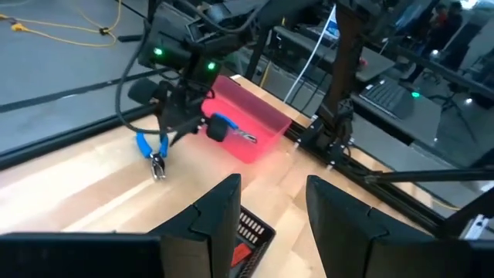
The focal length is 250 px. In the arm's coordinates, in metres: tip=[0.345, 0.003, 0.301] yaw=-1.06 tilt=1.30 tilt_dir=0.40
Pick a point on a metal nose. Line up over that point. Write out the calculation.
Metal nose: pixel (158, 167)
Going straight down, the gripper lands: below the picture
Gap right in the picture ~ -0.081 m
Gap up in the picture ~ 0.278 m
Picture right, in the arm's axes = (cos(yaw), sin(yaw)) = (cos(-1.06), sin(-1.06)) = (0.489, -0.872)
Picture up, in the arm's axes = (-sin(yaw), cos(yaw)) = (0.872, 0.489)
Move = gap right * picture right + gap up * picture up = -0.081 * (0.489, -0.872) + 0.278 * (0.872, 0.489) = (0.203, 0.207) m
Target = tip + move = (0.345, 0.003) + (0.203, 0.207) = (0.548, 0.210) m
Distance to move = sqrt(0.203**2 + 0.207**2) = 0.290 m
Already lined up (within 0.02 m)? 0.290 >= 0.02, so no
